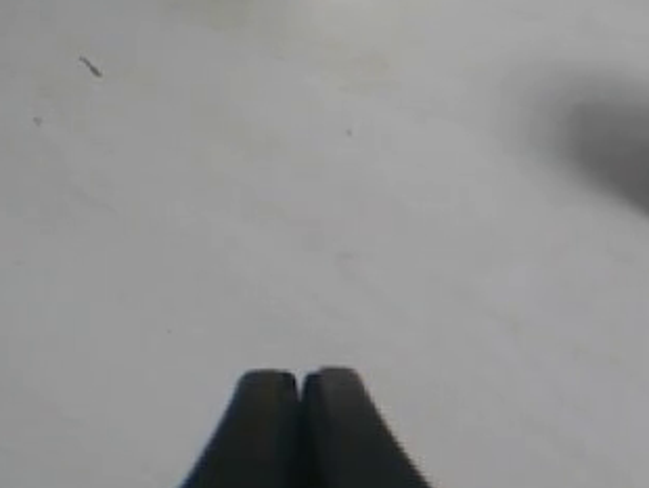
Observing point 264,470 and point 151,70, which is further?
point 151,70

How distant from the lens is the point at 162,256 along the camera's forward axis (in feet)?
1.303

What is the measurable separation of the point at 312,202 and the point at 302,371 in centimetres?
6.7

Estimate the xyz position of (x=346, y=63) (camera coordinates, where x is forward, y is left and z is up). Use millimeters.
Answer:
(423, -9, 75)

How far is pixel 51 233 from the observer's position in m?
0.406

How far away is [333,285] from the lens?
15.19 inches

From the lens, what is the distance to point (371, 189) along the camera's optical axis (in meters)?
0.400

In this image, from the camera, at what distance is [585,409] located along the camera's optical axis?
0.360 meters

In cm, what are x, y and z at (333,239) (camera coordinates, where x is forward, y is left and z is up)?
(39.3, -0.4, 0.2)

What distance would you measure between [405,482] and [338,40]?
0.351 metres

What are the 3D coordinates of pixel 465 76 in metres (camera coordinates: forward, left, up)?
(0.414, -0.057, 0.068)

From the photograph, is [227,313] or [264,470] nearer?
[264,470]

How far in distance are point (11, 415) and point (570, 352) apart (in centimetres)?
20.1

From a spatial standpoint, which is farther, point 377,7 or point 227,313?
point 377,7

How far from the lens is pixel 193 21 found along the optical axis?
0.439 m

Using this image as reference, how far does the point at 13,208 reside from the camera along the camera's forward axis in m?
0.412

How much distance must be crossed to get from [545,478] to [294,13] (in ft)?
0.696

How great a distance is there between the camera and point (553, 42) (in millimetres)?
416

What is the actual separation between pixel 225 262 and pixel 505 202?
0.109 m

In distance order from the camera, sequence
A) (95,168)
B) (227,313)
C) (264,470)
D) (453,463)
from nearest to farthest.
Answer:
(264,470)
(453,463)
(227,313)
(95,168)

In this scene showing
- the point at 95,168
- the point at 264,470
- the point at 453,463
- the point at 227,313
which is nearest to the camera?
the point at 264,470

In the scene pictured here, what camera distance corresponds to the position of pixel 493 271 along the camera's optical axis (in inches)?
15.03

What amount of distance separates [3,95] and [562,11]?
0.779 ft
